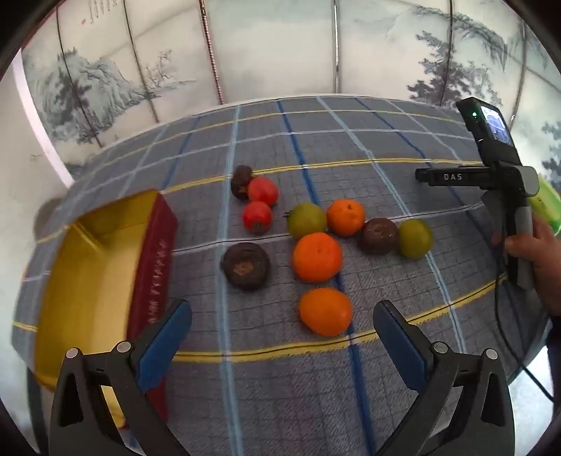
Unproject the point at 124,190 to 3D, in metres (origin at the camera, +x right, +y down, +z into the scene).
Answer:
(-0.335, -0.099, 0.363)

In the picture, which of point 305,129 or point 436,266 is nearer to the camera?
point 436,266

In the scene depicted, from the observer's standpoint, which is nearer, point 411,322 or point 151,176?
point 411,322

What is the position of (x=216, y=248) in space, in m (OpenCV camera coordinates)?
(-0.073, 0.013, 0.235)

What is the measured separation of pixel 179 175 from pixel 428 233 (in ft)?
1.287

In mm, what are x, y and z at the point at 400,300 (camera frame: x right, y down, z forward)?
(111, 59, 172)

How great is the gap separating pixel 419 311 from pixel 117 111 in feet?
4.905

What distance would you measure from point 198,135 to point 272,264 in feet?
1.419

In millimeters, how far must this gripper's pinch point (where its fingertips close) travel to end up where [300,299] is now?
63

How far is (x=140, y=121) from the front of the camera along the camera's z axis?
0.913m

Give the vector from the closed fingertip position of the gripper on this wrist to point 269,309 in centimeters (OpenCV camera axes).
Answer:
(-1.1, 3.0, 5.4)

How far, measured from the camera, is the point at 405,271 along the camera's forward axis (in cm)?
18.9

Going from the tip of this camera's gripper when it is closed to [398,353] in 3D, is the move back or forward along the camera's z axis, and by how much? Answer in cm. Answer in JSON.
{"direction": "back", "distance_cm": 6.1}

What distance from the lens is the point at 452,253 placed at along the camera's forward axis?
0.192m

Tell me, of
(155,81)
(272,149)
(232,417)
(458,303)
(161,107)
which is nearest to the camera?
(232,417)

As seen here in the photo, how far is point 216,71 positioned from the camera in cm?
65.3

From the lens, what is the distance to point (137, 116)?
884 mm

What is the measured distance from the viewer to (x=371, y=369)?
13.9 cm

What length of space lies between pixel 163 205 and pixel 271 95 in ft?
2.571

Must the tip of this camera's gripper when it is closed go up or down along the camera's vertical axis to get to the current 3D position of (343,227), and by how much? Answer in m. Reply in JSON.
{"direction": "up", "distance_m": 0.045}

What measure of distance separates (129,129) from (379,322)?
143.8 centimetres

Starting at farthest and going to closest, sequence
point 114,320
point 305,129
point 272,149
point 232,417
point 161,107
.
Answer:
point 161,107
point 305,129
point 272,149
point 114,320
point 232,417

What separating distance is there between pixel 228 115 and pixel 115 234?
463 millimetres

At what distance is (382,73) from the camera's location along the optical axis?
629 millimetres

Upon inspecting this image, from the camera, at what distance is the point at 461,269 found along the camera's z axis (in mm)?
177

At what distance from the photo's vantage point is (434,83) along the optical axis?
56.6 centimetres
